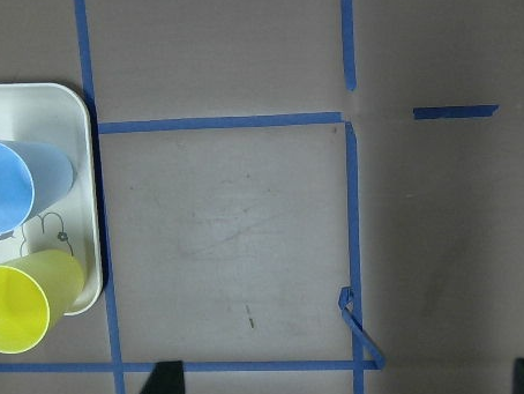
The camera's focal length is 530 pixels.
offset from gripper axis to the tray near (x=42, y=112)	left: 26 cm and up: 8 cm
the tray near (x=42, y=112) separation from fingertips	44 cm
